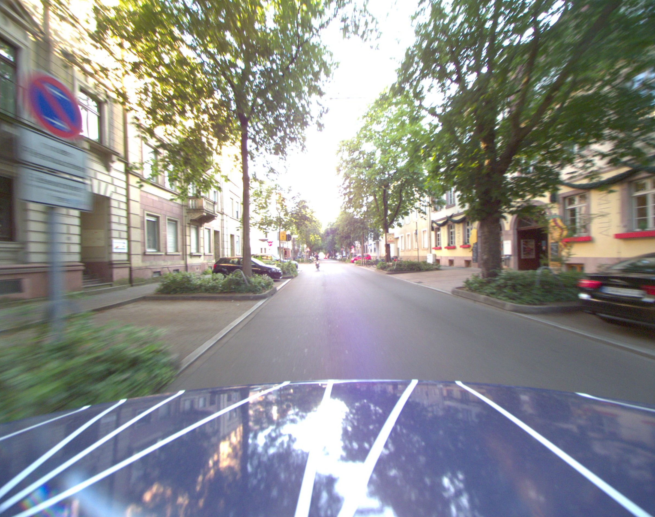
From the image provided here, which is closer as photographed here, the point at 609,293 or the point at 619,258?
the point at 609,293

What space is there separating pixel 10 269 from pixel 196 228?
10.3m

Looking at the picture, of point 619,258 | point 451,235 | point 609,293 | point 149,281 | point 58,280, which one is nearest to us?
point 609,293

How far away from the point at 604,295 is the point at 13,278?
44.8 ft

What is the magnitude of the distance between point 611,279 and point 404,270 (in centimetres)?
1382

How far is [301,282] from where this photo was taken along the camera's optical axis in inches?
596

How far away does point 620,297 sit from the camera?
4.02m

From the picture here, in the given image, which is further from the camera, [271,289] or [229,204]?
[229,204]

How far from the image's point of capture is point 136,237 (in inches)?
449

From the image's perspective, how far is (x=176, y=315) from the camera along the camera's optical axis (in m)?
7.14

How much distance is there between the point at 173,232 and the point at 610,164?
17.9 meters

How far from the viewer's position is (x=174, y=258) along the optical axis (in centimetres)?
1449

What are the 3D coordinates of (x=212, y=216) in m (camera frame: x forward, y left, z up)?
(16.98, 7.77, 2.84)

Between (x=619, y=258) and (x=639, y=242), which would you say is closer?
(x=639, y=242)

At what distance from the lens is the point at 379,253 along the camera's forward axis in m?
50.1

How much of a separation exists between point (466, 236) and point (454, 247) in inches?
59.2

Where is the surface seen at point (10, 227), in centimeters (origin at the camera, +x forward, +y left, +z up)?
(716, 896, 87)

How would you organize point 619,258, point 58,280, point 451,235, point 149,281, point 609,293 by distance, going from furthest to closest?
point 451,235, point 149,281, point 619,258, point 58,280, point 609,293

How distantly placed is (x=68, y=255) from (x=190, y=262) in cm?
757

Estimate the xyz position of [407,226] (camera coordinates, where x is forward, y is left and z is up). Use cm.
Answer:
(3221, -1043, 416)

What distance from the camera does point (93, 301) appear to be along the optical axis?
8404 millimetres

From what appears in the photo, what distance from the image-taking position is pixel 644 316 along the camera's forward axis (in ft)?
12.1

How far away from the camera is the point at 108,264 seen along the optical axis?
9975mm
